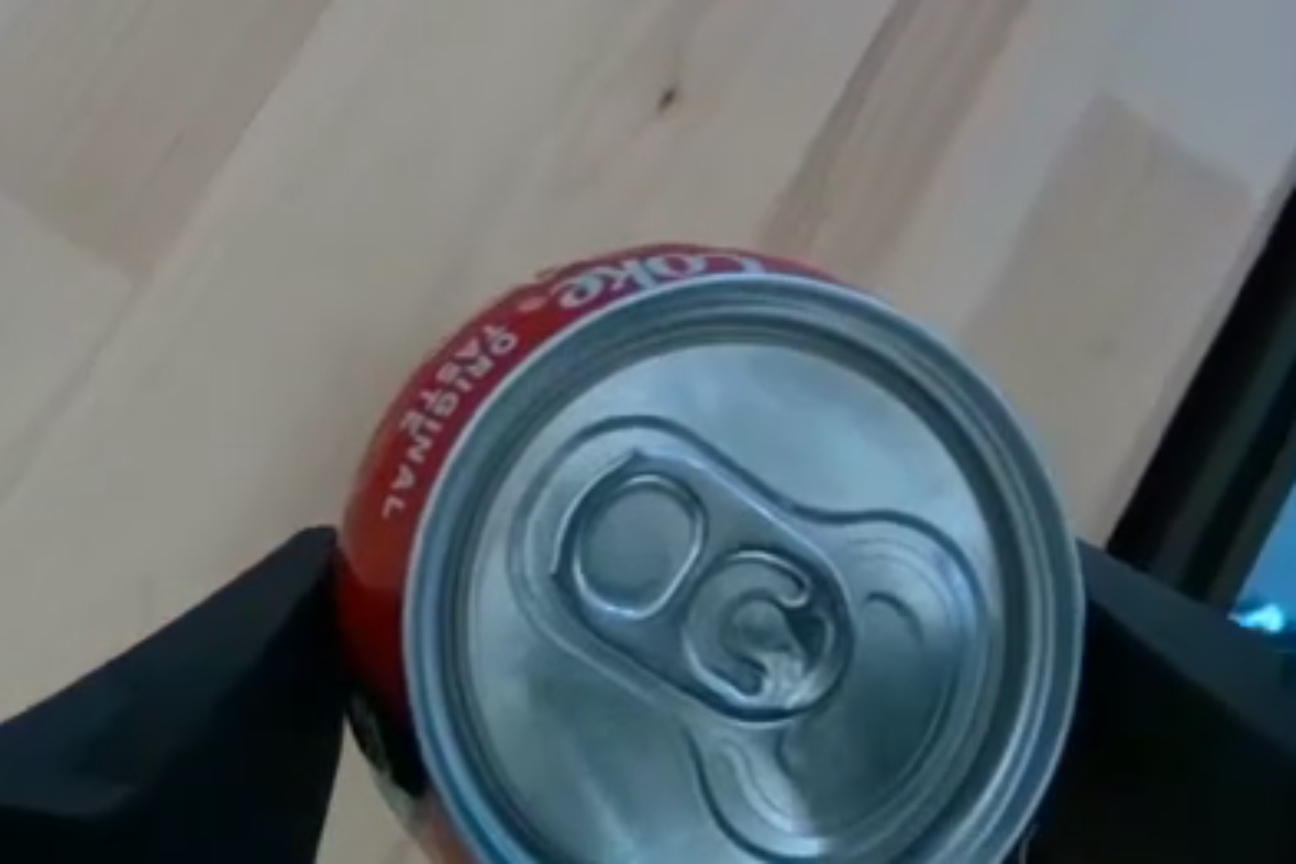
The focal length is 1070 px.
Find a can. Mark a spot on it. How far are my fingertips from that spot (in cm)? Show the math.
Where the fingertips would meet: pixel (636, 574), depth ≈ 11.0 cm
Can: pixel (713, 591), depth ≈ 8.3 cm
Forward = object depth − fingertip depth = 8.3 − 11.0 = -2.7 cm
Right of the fingertips ≈ 0.4 cm
Down from the fingertips ≈ -0.3 cm
Straight-line distance = √(forward² + right² + down²) = √((-2.7)² + 0.4² + (-0.3)²) = 2.7 cm
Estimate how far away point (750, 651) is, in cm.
8.2
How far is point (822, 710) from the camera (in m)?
0.082
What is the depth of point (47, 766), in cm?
6.1
